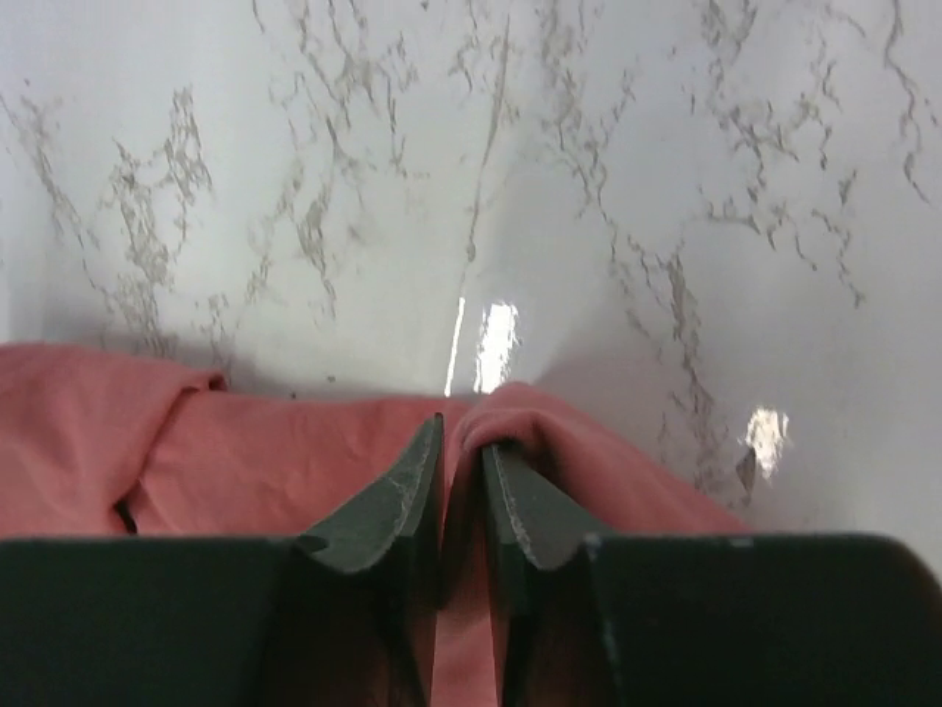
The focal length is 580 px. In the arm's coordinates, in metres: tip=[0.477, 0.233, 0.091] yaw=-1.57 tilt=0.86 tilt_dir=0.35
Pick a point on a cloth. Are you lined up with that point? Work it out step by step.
Cloth: pixel (560, 427)
Where the gripper would land if it went straight down: (523, 402)
Offset right in the image ≈ 0.027 m
Offset up in the image ≈ 0.004 m
Image right, in the arm's axes = (cos(yaw), sin(yaw)) = (cos(-1.57), sin(-1.57)) = (0.001, -1.000)
Image up, in the arm's axes = (-sin(yaw), cos(yaw)) = (1.000, 0.001)
Move = offset right * image right + offset up * image up = 0.027 * (0.001, -1.000) + 0.004 * (1.000, 0.001) = (0.004, -0.027) m
New position = tip + move = (0.477, 0.233) + (0.004, -0.027) = (0.481, 0.206) m
Length of the move = sqrt(0.004^2 + (-0.027)^2) = 0.027 m
Lined up (within 0.02 m)? 0.027 >= 0.02, so no
